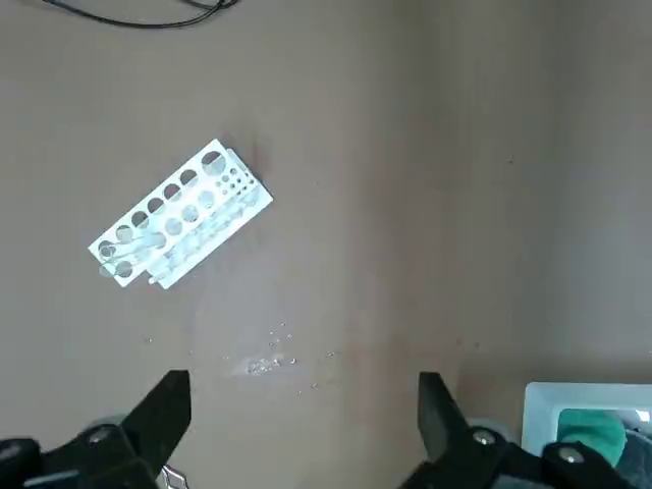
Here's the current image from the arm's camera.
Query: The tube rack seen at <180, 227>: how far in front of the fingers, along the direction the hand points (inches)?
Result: About 14.1 in, forward only.
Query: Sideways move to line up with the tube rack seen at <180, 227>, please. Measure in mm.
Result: 188 mm left, approximately.
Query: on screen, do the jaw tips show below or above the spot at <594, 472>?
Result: The jaw tips appear above the spot at <594, 472> in the image.
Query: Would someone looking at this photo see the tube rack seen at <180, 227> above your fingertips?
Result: Yes.
